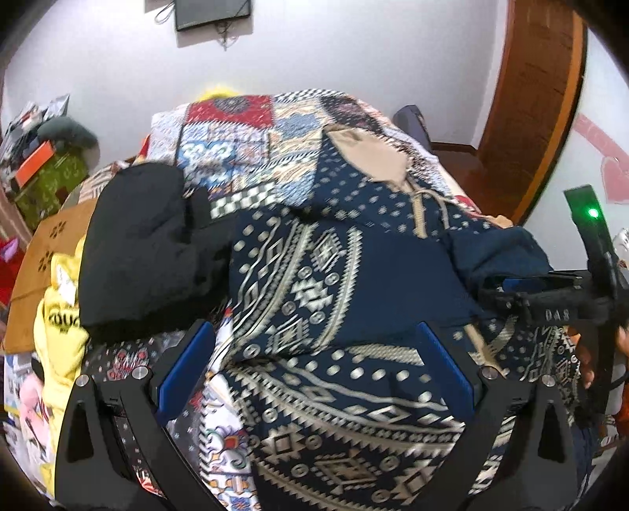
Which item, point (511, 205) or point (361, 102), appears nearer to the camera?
point (361, 102)

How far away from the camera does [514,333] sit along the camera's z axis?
0.691 feet

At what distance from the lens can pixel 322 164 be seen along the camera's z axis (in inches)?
14.50

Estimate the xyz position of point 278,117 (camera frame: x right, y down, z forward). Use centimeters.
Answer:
(-9.8, -38.6, 59.2)

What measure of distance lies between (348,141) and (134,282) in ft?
1.47

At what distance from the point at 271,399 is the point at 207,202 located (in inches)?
12.97

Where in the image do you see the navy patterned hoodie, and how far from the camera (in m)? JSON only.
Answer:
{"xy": [315, 283], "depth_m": 0.254}

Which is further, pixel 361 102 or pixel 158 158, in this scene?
pixel 361 102

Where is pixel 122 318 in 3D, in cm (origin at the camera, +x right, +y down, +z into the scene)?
(-21.4, 7.1, 20.2)

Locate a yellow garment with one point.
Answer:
(58,314)

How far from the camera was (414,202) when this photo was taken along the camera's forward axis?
0.33m

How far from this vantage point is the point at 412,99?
52.89 inches

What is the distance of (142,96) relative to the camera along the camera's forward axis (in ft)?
2.90

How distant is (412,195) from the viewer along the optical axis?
13.37 inches

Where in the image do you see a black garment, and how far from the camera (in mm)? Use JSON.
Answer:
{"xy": [149, 250], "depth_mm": 223}

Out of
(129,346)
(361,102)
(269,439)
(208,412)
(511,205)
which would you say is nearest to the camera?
(269,439)

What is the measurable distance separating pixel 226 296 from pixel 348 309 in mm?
134

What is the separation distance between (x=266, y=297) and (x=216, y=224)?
0.15 metres

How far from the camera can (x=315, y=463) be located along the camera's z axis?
133 mm

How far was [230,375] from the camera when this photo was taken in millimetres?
196

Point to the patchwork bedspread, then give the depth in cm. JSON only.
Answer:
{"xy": [251, 129], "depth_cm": 53.5}
